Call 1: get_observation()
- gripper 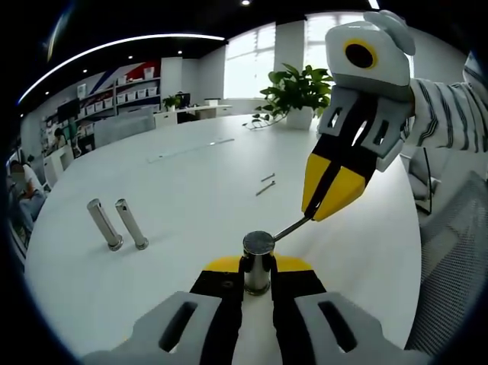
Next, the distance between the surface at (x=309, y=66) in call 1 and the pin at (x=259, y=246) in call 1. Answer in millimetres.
884

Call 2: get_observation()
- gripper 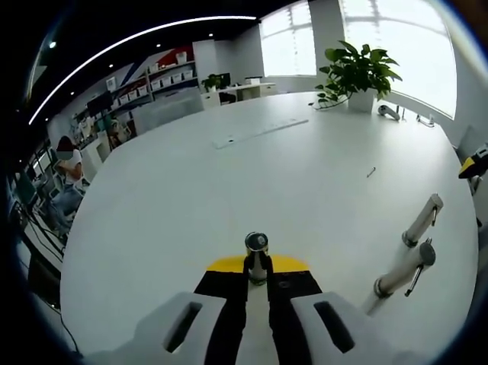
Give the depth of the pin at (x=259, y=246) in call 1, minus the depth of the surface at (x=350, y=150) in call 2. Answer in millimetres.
-193

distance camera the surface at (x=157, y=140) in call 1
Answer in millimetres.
548

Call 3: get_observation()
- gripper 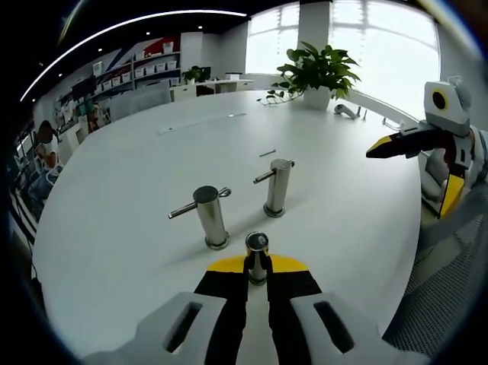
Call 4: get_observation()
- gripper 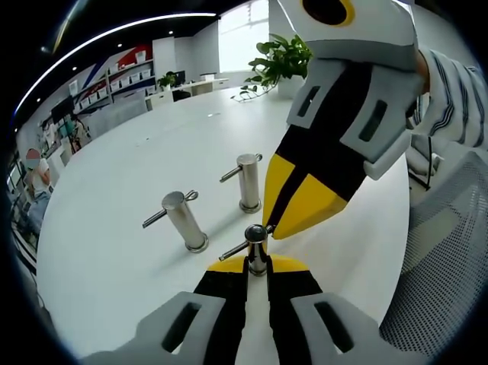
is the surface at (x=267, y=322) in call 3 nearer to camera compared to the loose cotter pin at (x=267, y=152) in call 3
Yes.

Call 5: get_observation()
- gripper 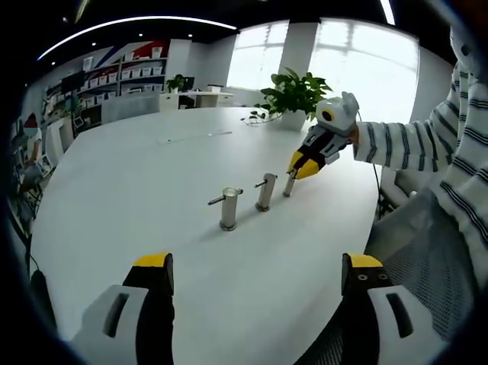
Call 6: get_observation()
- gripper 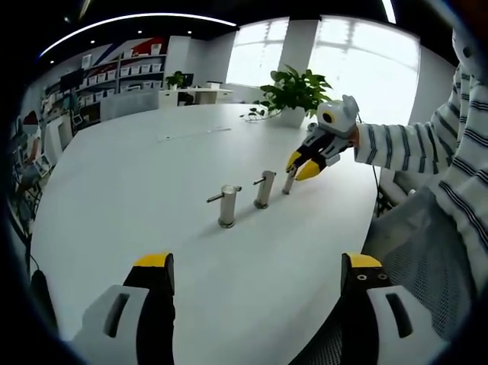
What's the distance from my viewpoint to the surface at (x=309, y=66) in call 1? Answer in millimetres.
627

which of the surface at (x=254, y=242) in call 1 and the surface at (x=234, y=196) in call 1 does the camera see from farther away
surface at (x=234, y=196) in call 1

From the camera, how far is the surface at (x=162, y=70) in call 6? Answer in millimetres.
3315

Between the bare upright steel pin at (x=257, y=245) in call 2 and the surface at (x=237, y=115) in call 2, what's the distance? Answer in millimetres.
600

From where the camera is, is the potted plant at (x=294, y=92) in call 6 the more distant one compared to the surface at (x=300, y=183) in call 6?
Yes.

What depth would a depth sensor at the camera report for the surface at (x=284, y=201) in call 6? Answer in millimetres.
308

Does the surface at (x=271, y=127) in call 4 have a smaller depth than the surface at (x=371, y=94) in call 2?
Yes.

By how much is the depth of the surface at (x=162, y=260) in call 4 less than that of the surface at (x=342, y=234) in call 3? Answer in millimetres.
30

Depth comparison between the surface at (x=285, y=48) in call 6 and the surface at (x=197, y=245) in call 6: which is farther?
surface at (x=285, y=48) in call 6

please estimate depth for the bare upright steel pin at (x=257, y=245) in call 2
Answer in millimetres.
89

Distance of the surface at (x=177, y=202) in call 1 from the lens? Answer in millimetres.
227

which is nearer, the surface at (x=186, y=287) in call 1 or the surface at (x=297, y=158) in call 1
surface at (x=186, y=287) in call 1

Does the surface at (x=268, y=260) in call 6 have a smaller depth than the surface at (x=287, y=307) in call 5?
No.

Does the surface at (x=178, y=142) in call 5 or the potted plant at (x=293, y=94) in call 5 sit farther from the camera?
potted plant at (x=293, y=94) in call 5

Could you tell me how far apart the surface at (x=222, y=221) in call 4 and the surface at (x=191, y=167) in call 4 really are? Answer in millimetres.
128

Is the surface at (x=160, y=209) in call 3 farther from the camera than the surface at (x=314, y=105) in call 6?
No.

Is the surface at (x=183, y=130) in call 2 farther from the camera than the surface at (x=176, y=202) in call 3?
Yes.

